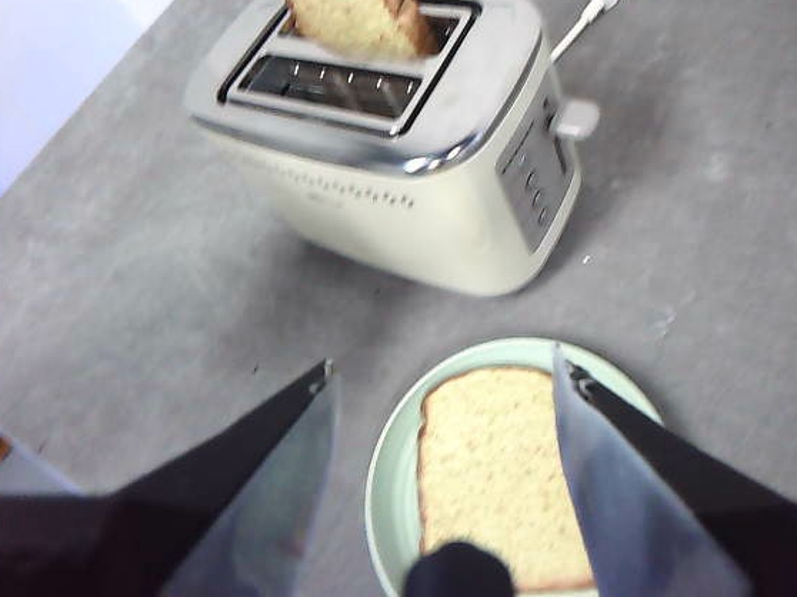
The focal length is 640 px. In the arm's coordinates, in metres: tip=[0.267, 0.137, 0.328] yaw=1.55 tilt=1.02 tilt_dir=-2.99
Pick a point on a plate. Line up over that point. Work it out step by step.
Plate: pixel (390, 496)
Where the gripper would land: below the picture
Error right in the picture ≈ 0.004 m
Error up in the picture ≈ -0.035 m (measured parallel to the ground, though from here the point appears above the landing spot)
Picture right, in the arm's axes = (cos(yaw), sin(yaw)) = (cos(1.55), sin(1.55)) = (0.021, 1.000)
Picture up, in the arm's axes = (-sin(yaw), cos(yaw)) = (-1.000, 0.021)
Move = error right · picture right + error up · picture up = 0.004 · (0.021, 1.000) + (-0.035) · (-1.000, 0.021) = (0.035, 0.003) m
New position = tip + move = (0.267, 0.137) + (0.035, 0.003) = (0.302, 0.140) m
Length of the move = √(0.035² + 0.003²) = 0.035 m
Lined up already (within 0.02 m)? 0.035 ≥ 0.02, so no
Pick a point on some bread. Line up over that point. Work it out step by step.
Bread: pixel (349, 3)
Where the gripper would land: below the picture
Error right in the picture ≈ -0.098 m
Error up in the picture ≈ 0.325 m
Picture right, in the arm's axes = (cos(yaw), sin(yaw)) = (cos(1.55), sin(1.55)) = (0.021, 1.000)
Picture up, in the arm's axes = (-sin(yaw), cos(yaw)) = (-1.000, 0.021)
Move = error right · picture right + error up · picture up = -0.098 · (0.021, 1.000) + 0.325 · (-1.000, 0.021) = (-0.327, -0.091) m
New position = tip + move = (0.267, 0.137) + (-0.327, -0.091) = (-0.060, 0.046) m
Length of the move = √((-0.327)² + (-0.091)²) = 0.339 m
Lined up already (within 0.02 m)? 0.339 ≥ 0.02, so no
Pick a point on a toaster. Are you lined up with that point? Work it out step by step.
Toaster: pixel (429, 169)
Where the gripper would land: below the picture
Error right in the picture ≈ -0.049 m
Error up in the picture ≈ 0.192 m
Picture right, in the arm's axes = (cos(yaw), sin(yaw)) = (cos(1.55), sin(1.55)) = (0.021, 1.000)
Picture up, in the arm's axes = (-sin(yaw), cos(yaw)) = (-1.000, 0.021)
Move = error right · picture right + error up · picture up = -0.049 · (0.021, 1.000) + 0.192 · (-1.000, 0.021) = (-0.193, -0.045) m
New position = tip + move = (0.267, 0.137) + (-0.193, -0.045) = (0.074, 0.092) m
Length of the move = √((-0.193)² + (-0.045)²) = 0.198 m
Lined up (within 0.02 m)? 0.198 ≥ 0.02, so no
